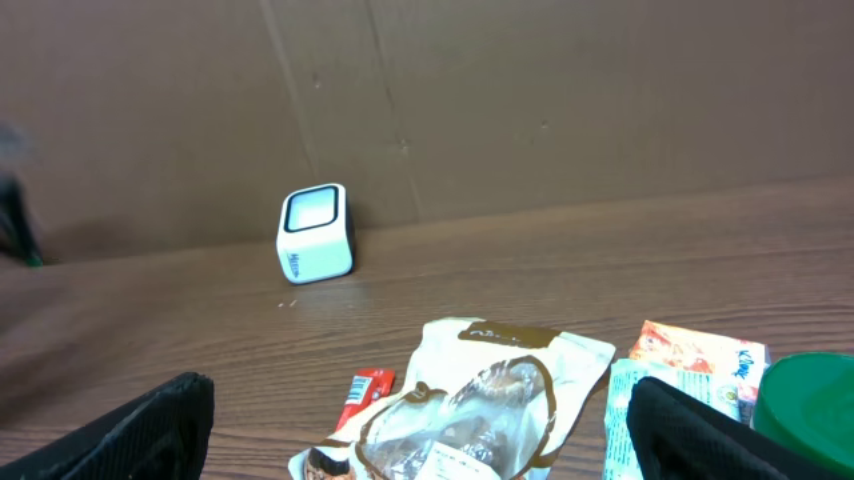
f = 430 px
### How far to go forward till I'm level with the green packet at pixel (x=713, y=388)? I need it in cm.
13.6 centimetres more.

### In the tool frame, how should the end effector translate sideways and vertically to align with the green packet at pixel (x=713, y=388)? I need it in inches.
Go 7.1 inches right and 5.0 inches down.

